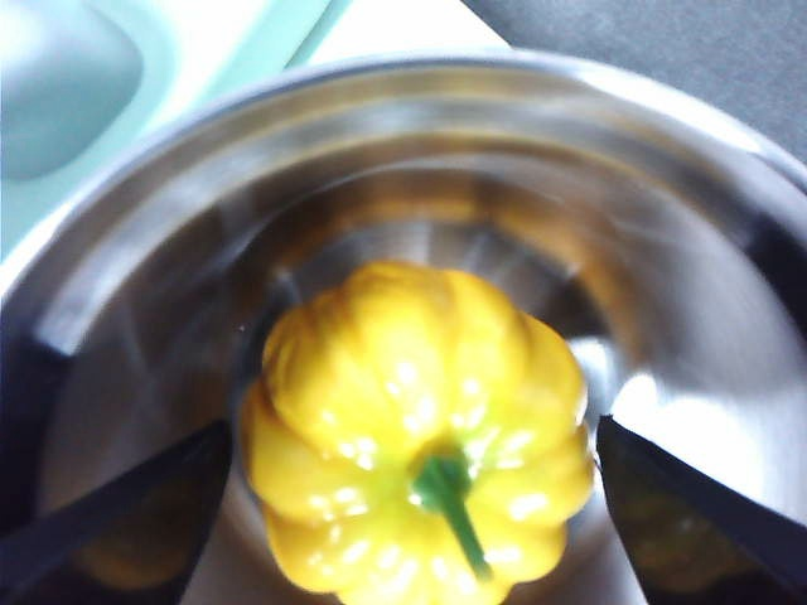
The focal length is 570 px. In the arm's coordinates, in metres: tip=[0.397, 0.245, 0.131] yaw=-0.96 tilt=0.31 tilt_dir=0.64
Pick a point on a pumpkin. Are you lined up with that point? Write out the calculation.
Pumpkin: pixel (419, 489)
Spot straight below the gripper: (418, 437)
Gap right in the picture ≈ 0.000 m
Gap up in the picture ≈ -0.005 m
Picture right, in the arm's axes = (cos(yaw), sin(yaw)) = (cos(-0.96), sin(-0.96)) = (0.574, -0.819)
Picture up, in the arm's axes = (-sin(yaw), cos(yaw)) = (0.819, 0.574)
Move = gap right × picture right + gap up × picture up = 0.000 × (0.574, -0.819) + (-0.005) × (0.819, 0.574) = (-0.004, -0.003) m
Goal = tip + move = (0.397, 0.245) + (-0.004, -0.003) = (0.393, 0.242) m
Length of the move = √((-0.004)² + (-0.003)²) = 0.005 m
Lined up (within 0.02 m)? 0.005 < 0.02, so yes
